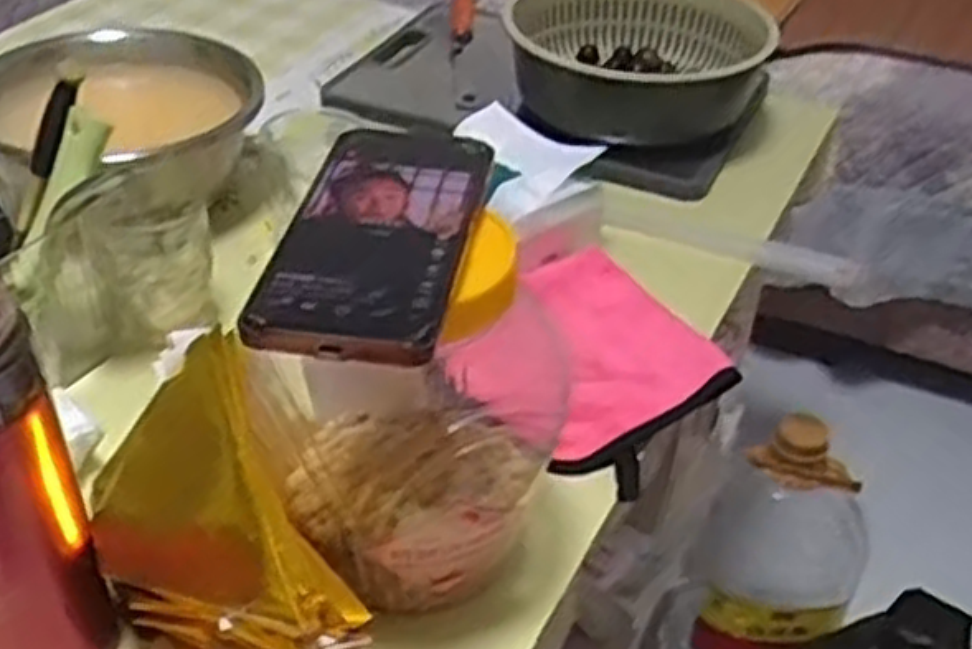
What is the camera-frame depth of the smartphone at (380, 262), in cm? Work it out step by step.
Opposite edges: (400, 130), (320, 358)
Real size parallel to the image plane ≈ 10.1 cm
Size in the image = sqrt((400 - 320)^2 + (358 - 130)^2) = 242 px
Focal length ≈ 1110 px
Distance = focal length * real size / size in the image = 1110 * 10.1 / 242 = 46.3 cm
